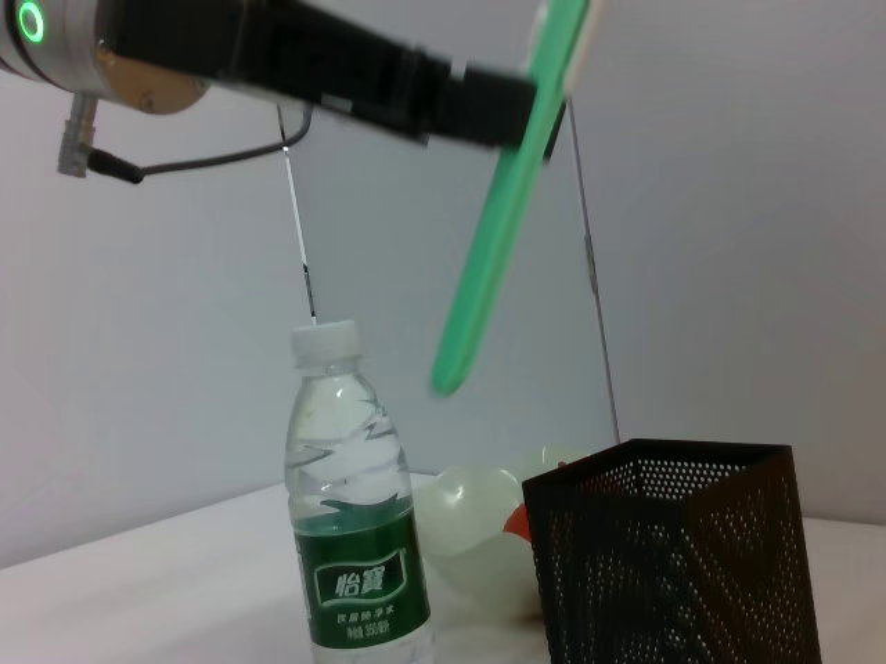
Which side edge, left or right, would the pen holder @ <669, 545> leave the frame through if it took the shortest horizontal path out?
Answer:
Right
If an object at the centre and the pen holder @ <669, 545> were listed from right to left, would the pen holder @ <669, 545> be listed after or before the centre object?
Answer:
Before
